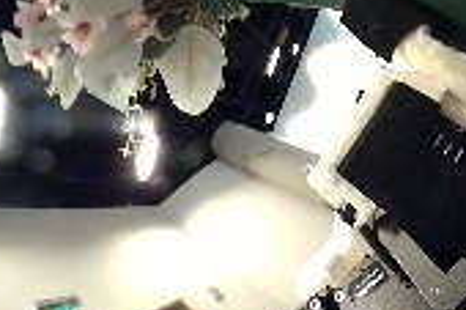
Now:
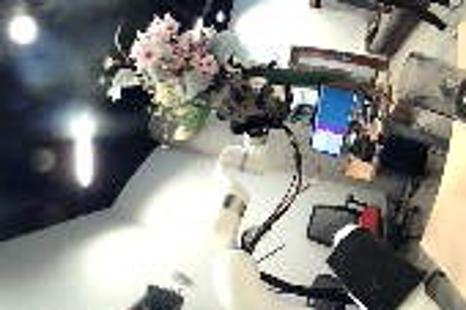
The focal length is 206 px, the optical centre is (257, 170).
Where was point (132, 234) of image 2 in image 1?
[174, 237]
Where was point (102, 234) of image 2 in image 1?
[143, 229]
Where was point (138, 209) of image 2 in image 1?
[184, 215]
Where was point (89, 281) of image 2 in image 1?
[124, 270]
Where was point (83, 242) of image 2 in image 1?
[122, 232]
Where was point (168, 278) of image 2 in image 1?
[202, 291]
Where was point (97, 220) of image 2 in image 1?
[141, 214]
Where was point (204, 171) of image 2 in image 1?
[255, 194]
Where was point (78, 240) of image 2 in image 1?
[117, 228]
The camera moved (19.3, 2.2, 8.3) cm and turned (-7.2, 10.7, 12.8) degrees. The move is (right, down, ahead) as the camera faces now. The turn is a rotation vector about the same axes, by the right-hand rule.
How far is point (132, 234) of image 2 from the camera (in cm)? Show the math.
In image 1: (174, 237)
Lens distortion: too large to triangulate
Depth by eye ≈ 193.7 cm
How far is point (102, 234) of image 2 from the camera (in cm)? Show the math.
In image 1: (143, 229)
Lens distortion: too large to triangulate
Depth by eye ≈ 179.9 cm
